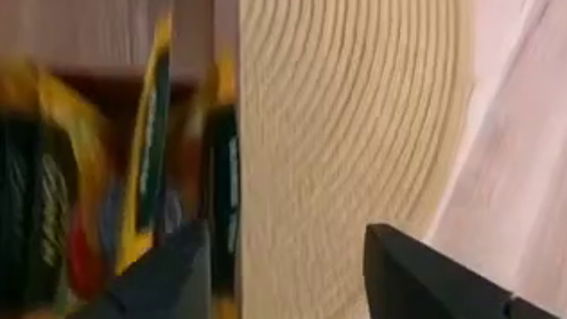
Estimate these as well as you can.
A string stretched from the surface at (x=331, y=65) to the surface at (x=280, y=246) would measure 78 millimetres.
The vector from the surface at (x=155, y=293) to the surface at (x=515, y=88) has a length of 247 millimetres.
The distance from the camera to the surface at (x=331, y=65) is 244 millimetres.
